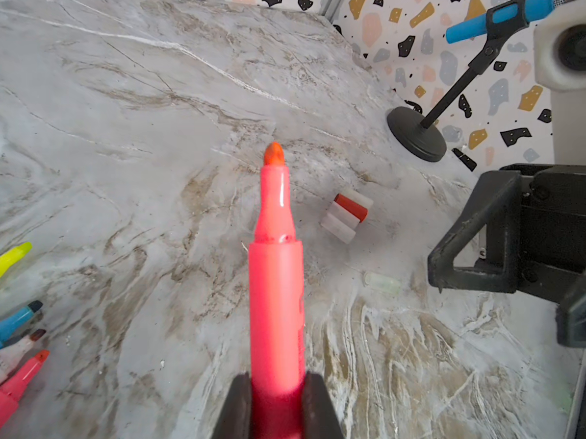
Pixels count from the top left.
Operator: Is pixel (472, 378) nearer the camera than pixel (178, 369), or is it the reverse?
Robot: Pixel (178, 369) sits closer.
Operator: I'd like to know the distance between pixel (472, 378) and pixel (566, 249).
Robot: About 20.8 centimetres.
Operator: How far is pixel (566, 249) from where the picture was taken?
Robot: 17.9 centimetres or so.
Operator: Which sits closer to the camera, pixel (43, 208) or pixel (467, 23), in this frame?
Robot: Going with pixel (43, 208).
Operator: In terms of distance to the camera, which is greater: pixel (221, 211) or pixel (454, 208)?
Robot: I think pixel (454, 208).
